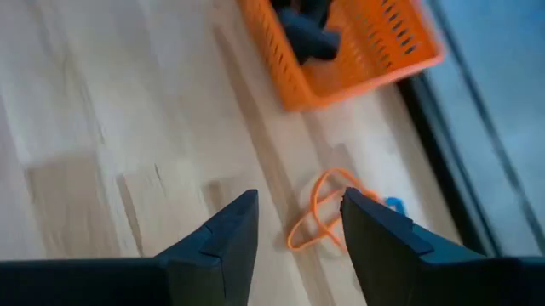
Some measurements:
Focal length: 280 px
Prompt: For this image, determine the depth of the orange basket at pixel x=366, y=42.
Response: 9.1in.

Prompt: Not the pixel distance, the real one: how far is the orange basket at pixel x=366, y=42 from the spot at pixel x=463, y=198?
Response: 5.9in.

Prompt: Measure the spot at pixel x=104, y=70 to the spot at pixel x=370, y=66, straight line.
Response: 7.9in.

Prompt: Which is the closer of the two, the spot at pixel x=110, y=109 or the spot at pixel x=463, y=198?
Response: The spot at pixel x=110, y=109.

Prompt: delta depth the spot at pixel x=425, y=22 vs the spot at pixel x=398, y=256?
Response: 4.9in.

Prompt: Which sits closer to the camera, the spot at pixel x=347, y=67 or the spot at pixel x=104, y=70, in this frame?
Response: The spot at pixel x=104, y=70.

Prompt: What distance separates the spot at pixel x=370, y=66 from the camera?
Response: 9.3in.

